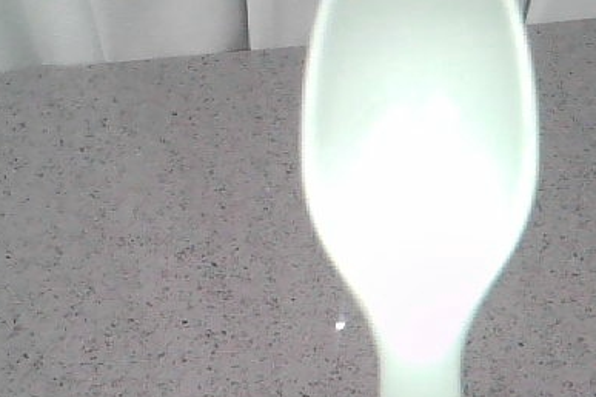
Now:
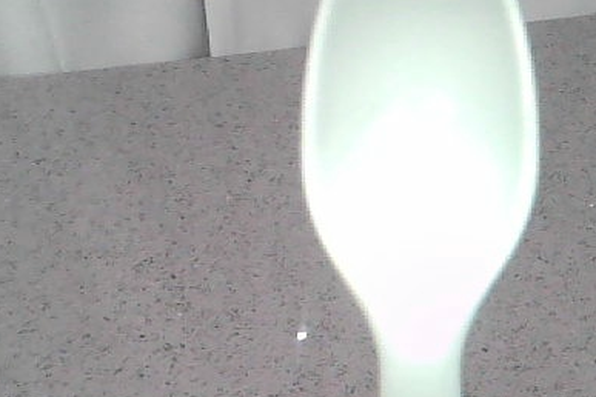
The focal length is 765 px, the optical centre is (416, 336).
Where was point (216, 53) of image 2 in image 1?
[255, 46]
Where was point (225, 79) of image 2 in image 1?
[264, 72]
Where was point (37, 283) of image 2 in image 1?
[82, 268]
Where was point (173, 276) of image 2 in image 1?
[214, 264]
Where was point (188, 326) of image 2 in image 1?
[229, 314]
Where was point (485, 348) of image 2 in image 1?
[521, 343]
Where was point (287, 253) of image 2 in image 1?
hidden
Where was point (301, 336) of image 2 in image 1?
[339, 326]
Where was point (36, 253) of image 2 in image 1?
[80, 238]
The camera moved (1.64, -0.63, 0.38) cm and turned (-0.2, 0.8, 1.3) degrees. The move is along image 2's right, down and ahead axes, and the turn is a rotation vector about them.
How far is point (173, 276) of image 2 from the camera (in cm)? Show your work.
In image 1: (214, 264)
Lens distortion: small
Without the rotation = (214, 264) rotated by (0.2, -0.8, -1.3) degrees = (201, 266)
Parallax in x = 201 - 173 = 28 px
Pixels from centre = 201 - 416 = -215 px
Depth = (focal length * move right - pixels from centre * move ahead) / parallax = (765 * 1.64 - (-215) * 0.38) / 28 = (1254.6 - (-81.7)) / 28 = 1336.3 / 28 = 47.7 cm
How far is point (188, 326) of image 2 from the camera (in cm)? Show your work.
In image 1: (229, 314)
Lens distortion: small
Without the rotation = (229, 314) rotated by (0.2, -0.8, -1.3) degrees = (217, 316)
Parallax in x = 217 - 188 = 29 px
Pixels from centre = 217 - 416 = -199 px
Depth = (focal length * move right - pixels from centre * move ahead) / parallax = (765 * 1.64 - (-199) * 0.38) / 29 = (1254.6 - (-75.62)) / 29 = 1330.22 / 29 = 45.9 cm
